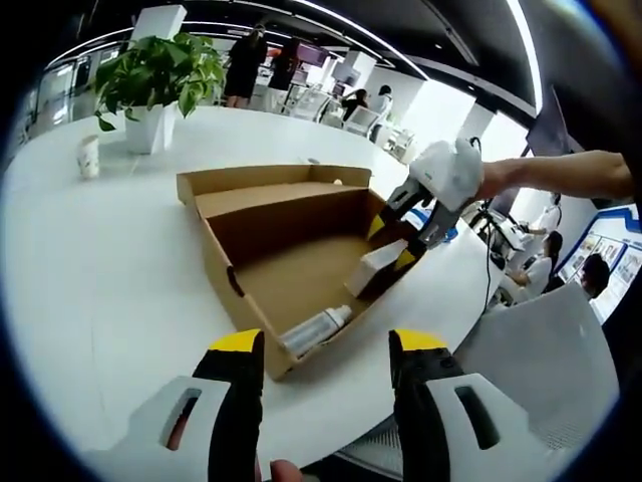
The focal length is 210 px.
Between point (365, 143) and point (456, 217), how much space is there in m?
1.070

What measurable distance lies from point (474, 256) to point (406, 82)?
621.7cm

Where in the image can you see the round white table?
[100,291]

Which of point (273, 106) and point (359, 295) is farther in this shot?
point (273, 106)

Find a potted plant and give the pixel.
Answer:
[155, 75]

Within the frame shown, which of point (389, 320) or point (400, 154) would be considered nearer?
point (389, 320)

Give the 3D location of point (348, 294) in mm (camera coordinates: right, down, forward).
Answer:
(28, 79, 293)

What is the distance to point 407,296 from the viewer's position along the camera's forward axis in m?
0.344

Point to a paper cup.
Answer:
[88, 156]

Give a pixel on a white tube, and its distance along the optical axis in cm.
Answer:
(315, 328), 20.6 cm

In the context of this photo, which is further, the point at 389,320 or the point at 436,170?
the point at 389,320

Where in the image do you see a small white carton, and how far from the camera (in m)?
(375, 266), 0.259 m

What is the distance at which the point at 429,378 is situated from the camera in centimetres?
6.1

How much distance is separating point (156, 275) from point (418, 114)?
6047 mm

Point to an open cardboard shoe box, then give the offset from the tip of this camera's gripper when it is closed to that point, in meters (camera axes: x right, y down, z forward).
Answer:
(263, 223), offset (-0.076, -0.069, 0.120)

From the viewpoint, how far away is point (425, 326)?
30.5cm

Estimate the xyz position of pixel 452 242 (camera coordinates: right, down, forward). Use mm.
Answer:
(401, 11, 603)

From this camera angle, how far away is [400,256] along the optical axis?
28.6 centimetres

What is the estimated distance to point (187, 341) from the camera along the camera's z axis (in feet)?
0.536

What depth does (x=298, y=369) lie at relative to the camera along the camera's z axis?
0.641 feet

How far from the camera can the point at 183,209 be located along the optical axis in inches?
11.17

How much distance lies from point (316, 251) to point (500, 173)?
300 mm

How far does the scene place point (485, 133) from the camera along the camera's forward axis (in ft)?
11.176
